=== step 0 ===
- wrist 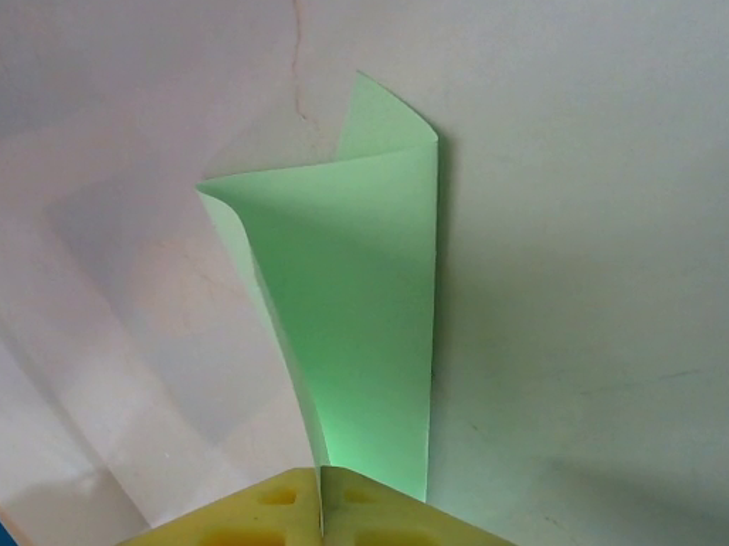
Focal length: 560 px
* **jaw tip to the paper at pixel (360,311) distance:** 38 millimeters
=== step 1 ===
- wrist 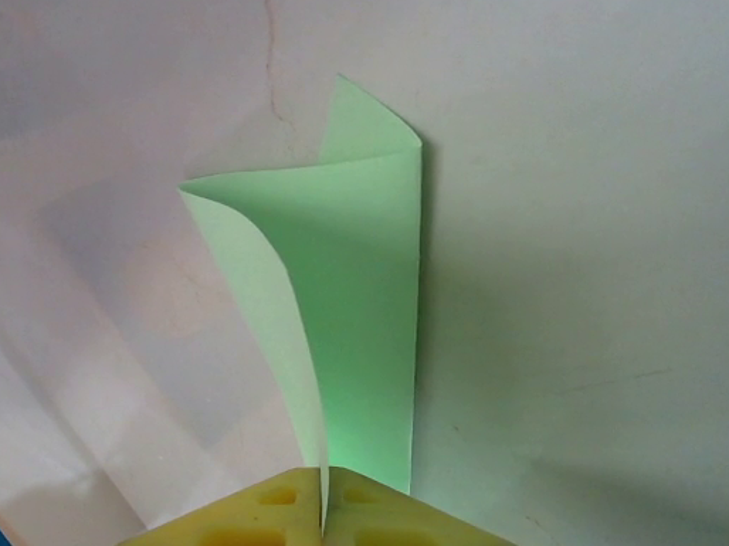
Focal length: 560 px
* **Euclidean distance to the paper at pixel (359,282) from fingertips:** 37 millimeters
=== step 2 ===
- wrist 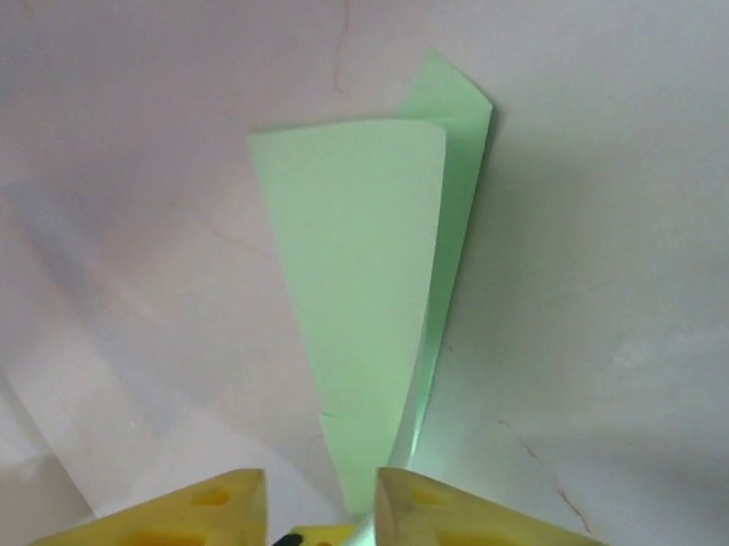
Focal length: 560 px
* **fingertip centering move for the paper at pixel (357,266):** right 11 millimeters / up 8 millimeters
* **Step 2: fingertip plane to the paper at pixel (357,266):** 78 millimeters
